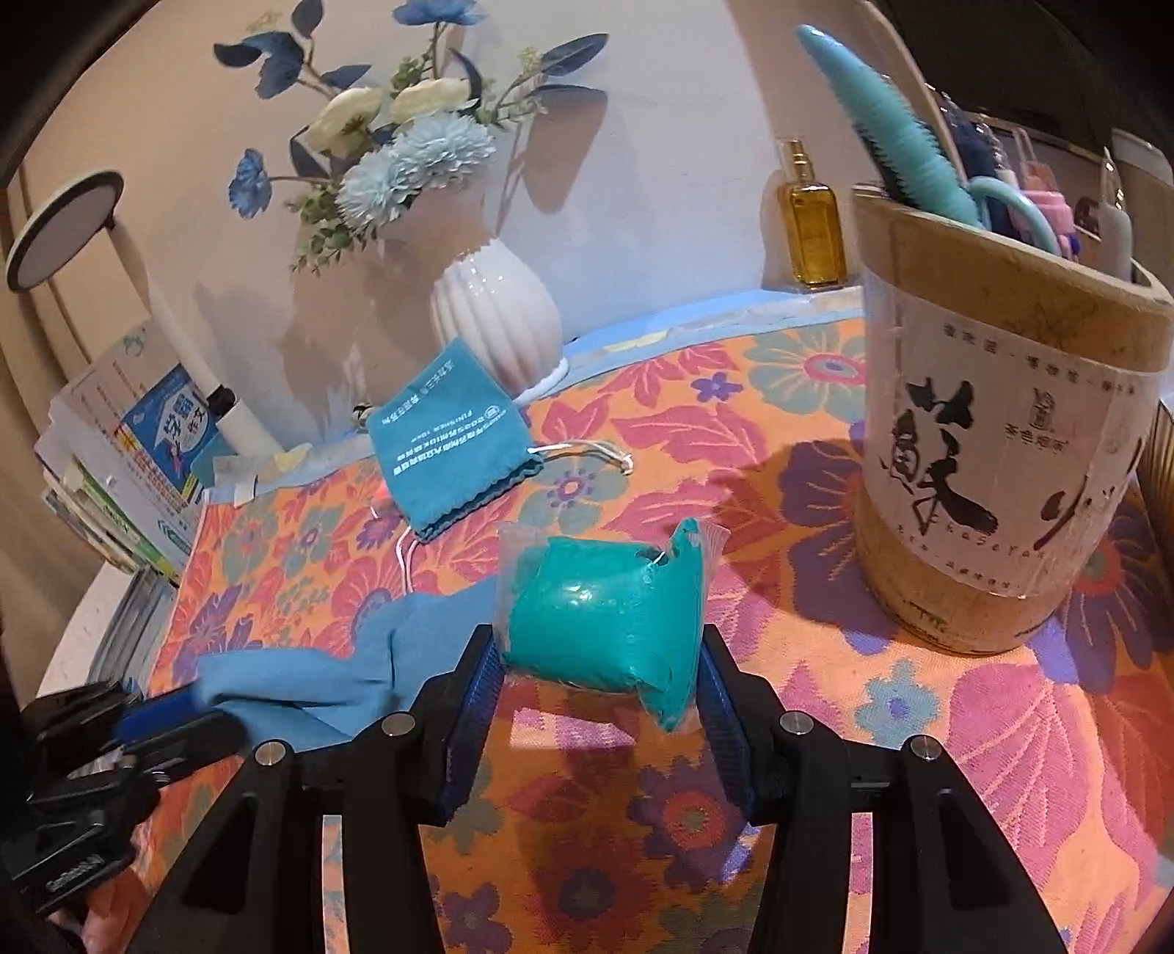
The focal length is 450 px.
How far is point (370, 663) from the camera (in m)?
0.190
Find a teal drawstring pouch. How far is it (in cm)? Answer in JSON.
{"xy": [451, 453], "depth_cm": 26.9}
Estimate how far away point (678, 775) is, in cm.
12.0
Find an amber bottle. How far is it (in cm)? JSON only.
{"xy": [806, 221], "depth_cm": 28.1}
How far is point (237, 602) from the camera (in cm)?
28.6
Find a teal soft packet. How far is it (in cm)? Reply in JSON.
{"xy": [602, 623], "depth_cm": 10.1}
